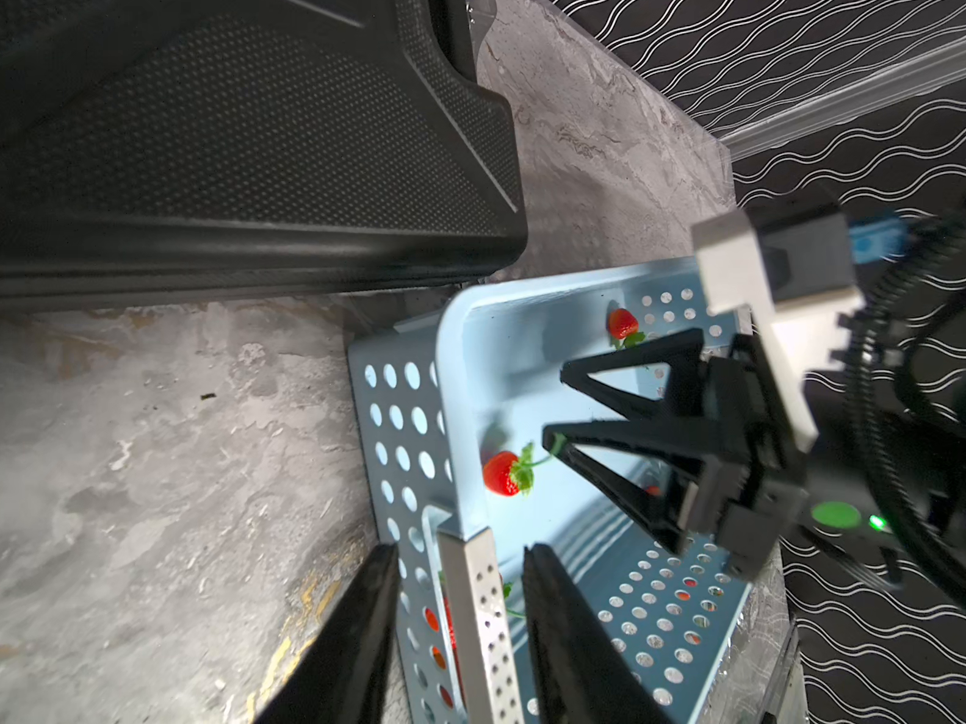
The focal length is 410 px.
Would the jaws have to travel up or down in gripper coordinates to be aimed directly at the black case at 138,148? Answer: Up.
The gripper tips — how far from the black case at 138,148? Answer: 114 mm.
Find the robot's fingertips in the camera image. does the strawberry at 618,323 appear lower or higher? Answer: Higher.
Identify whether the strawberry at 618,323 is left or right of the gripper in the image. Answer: Right.
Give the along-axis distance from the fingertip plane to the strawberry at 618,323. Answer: 238 mm.
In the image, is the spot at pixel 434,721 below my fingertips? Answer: Yes.
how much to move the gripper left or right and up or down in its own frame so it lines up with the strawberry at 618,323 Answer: 121 mm to the right, 46 mm down.
